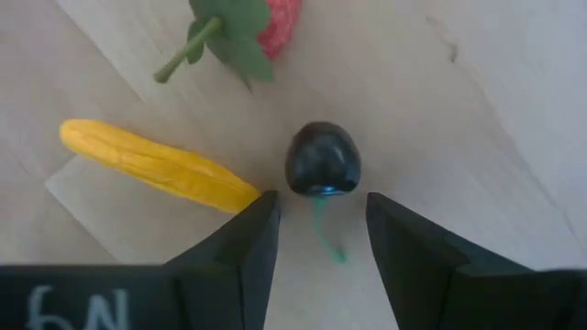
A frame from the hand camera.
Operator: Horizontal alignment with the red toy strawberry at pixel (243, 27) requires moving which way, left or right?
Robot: left
